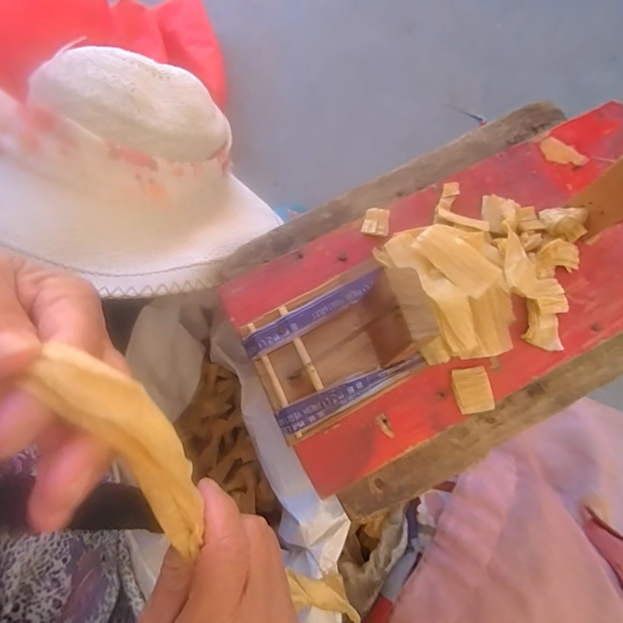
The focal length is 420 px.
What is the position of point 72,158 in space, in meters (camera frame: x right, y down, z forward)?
(-0.176, -0.112, 0.309)

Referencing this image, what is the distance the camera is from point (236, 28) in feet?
3.008

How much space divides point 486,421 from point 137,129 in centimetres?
33.7

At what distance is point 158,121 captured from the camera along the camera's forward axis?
0.328m

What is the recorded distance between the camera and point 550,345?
30.3cm

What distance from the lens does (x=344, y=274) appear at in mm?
301

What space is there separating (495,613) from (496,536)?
0.076 m

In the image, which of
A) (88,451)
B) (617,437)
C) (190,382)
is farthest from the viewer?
(617,437)

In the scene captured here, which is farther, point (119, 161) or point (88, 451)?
point (119, 161)

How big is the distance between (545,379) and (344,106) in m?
0.794

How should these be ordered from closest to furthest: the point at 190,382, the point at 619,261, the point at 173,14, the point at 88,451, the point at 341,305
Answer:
the point at 88,451 → the point at 341,305 → the point at 619,261 → the point at 190,382 → the point at 173,14

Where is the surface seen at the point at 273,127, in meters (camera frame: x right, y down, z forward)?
(-0.079, -0.384, 0.877)

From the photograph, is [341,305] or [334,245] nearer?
[341,305]

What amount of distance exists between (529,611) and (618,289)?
0.360m

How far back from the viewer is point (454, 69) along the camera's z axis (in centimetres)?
94.1

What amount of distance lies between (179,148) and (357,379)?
234 mm

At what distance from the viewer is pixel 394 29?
950mm

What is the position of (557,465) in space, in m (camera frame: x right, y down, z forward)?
(0.396, 0.248, 0.675)

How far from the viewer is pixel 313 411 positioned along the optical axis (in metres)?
0.271

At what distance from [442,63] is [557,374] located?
0.879m

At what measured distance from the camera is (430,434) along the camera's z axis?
11.41 inches

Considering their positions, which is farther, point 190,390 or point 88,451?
point 190,390

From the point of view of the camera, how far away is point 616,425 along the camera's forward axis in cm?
70.3
